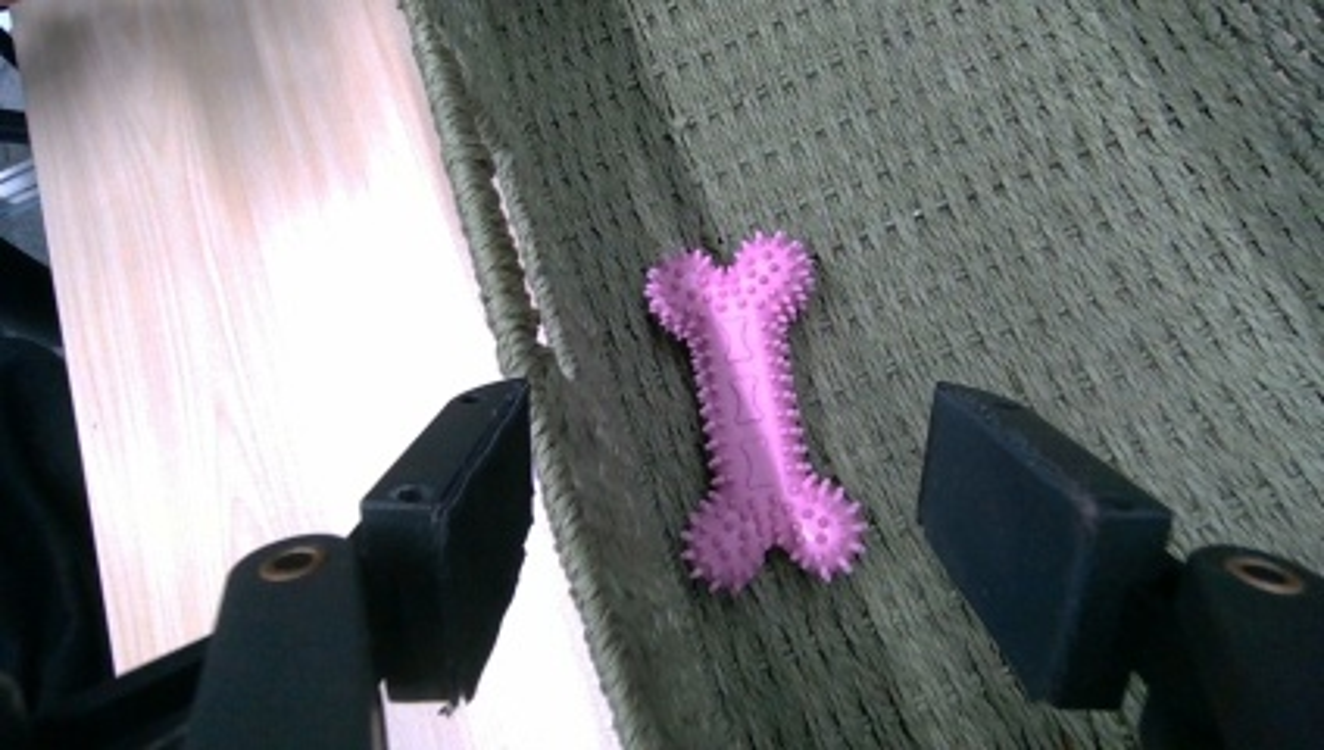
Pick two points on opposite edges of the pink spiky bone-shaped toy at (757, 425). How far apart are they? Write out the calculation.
Physical size ≈ 9.2 cm
Edge pixels: (733, 264), (776, 545)
Size in the image = √((776 - 733)² + (545 - 264)²) = 284 px
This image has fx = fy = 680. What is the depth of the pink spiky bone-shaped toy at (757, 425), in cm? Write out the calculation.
Distance = focal length × physical size / size in the image = 680 × 9.2 / 284 = 22.0 cm
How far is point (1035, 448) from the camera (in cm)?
7.8
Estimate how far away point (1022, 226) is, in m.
0.242
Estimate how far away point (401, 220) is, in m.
0.296
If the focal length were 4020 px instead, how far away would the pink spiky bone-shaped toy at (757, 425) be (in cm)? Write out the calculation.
Distance = focal length × physical size / size in the image = 4020 × 9.2 / 284 = 130.2 cm
